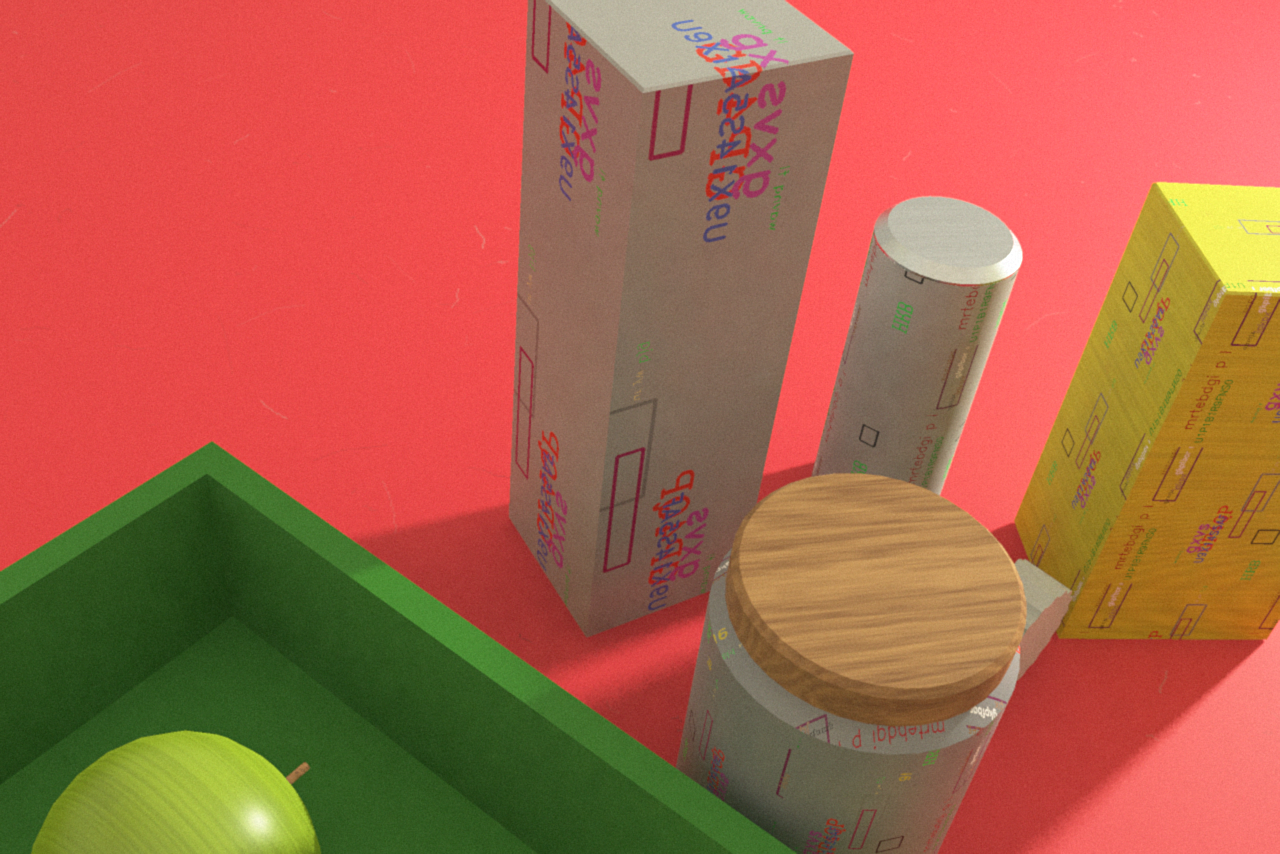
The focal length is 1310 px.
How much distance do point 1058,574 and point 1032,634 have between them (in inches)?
2.11

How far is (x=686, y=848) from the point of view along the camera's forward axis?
1.166ft

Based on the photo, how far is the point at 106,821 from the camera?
1.081 feet

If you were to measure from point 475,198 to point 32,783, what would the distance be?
1.245 feet

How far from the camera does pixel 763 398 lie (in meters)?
0.445

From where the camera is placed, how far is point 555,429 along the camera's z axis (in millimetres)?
454

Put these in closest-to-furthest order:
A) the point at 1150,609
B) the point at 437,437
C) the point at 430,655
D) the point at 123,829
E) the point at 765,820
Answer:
the point at 123,829 < the point at 765,820 < the point at 430,655 < the point at 1150,609 < the point at 437,437

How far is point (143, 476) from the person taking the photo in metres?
0.524

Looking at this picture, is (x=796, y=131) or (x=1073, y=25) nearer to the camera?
(x=796, y=131)

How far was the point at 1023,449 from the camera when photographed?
586 mm

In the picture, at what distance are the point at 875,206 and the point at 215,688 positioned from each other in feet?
1.460

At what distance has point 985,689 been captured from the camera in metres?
0.330

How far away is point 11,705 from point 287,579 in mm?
89

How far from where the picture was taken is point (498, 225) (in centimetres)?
67.9

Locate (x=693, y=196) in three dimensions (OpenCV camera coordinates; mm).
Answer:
(15, -65, 368)

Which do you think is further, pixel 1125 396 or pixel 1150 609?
pixel 1150 609

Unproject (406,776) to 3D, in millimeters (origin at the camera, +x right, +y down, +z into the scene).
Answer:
(-77, 115, 431)
